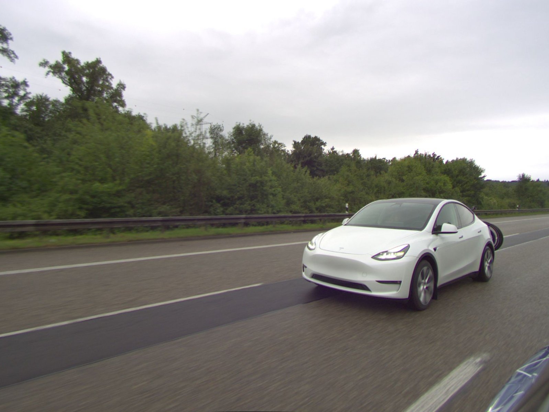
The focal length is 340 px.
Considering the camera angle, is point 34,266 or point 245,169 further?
point 245,169

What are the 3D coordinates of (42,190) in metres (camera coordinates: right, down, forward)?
(-10.77, -0.69, 15.19)

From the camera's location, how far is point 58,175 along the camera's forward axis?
14.0 meters

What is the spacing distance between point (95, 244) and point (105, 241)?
1.56 ft

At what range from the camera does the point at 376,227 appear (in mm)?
5939

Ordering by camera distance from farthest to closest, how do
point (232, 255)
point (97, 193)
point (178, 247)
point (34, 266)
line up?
point (97, 193), point (178, 247), point (232, 255), point (34, 266)

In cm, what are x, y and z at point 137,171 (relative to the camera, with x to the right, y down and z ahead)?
(-777, -187, 1883)

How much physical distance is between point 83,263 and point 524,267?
33.9 feet

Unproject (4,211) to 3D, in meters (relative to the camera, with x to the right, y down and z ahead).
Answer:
(-9.74, 0.18, 11.73)

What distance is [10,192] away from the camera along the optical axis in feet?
42.3

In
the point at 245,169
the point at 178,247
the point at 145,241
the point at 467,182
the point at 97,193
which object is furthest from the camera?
the point at 467,182

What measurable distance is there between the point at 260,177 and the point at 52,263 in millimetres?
14630

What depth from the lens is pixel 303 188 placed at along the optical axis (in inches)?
989

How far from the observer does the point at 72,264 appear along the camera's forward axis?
7444 millimetres

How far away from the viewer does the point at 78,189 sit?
545 inches

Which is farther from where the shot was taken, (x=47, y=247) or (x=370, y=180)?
(x=370, y=180)

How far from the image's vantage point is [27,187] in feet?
47.0

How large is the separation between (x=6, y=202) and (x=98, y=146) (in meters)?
4.85

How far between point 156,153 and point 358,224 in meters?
13.0

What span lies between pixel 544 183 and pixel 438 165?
1772 inches

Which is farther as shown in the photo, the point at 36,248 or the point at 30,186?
the point at 30,186

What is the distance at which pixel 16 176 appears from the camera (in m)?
13.8

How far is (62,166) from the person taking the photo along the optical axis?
54.7ft
